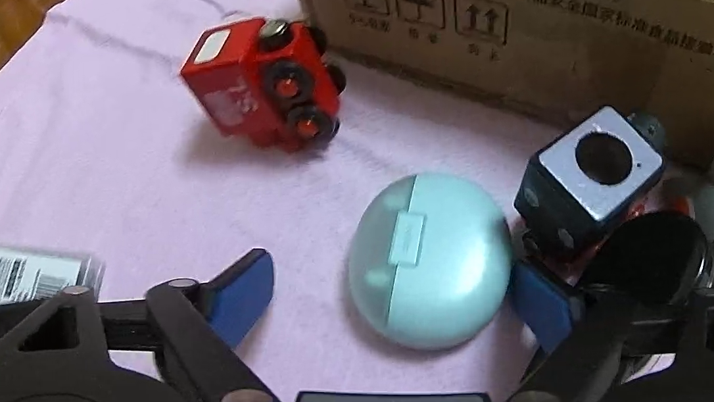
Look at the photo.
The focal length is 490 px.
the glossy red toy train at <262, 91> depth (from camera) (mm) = 168
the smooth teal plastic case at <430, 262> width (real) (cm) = 5
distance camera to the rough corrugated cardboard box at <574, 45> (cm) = 15
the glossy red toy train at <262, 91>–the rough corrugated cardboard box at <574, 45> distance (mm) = 108
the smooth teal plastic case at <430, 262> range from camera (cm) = 14
